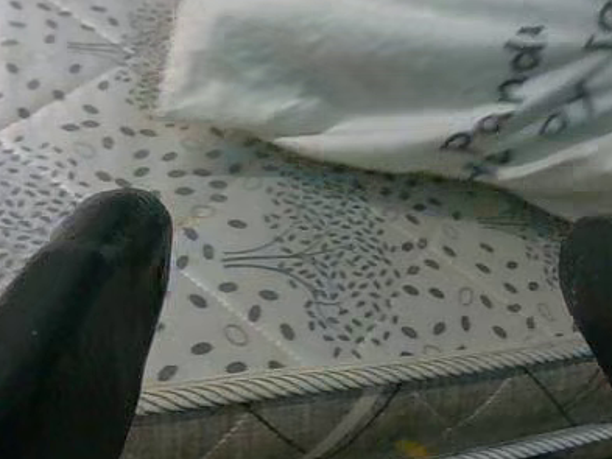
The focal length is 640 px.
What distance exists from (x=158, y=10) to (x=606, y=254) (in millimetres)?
367

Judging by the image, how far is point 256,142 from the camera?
354 mm

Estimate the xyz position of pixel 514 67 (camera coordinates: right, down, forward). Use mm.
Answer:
(99, -77, 291)

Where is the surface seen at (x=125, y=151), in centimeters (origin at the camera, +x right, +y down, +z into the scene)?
(-9.2, -4.0, 32.5)

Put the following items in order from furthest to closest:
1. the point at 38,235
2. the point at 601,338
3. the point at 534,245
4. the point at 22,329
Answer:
1. the point at 534,245
2. the point at 38,235
3. the point at 601,338
4. the point at 22,329

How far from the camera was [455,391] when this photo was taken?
12.26 inches

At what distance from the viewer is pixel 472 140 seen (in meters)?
0.305

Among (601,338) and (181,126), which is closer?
(601,338)

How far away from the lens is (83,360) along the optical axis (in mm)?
70

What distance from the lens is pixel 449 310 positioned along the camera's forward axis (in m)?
0.324

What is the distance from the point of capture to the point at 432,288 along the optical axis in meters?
0.329

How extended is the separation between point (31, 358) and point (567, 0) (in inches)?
12.00

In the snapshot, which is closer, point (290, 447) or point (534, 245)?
point (290, 447)

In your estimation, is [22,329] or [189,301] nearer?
[22,329]

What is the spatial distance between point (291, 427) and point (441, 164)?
0.146 m

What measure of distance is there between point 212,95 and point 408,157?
0.341ft

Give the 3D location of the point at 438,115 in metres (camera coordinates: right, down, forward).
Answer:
(0.065, -0.056, 0.305)

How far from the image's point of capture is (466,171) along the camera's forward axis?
0.323 metres

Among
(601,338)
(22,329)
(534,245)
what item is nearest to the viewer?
(22,329)

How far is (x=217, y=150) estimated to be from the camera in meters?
0.342

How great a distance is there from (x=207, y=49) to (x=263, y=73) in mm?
30

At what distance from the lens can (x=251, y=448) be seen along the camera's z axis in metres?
0.282

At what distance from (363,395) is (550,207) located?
0.166 metres
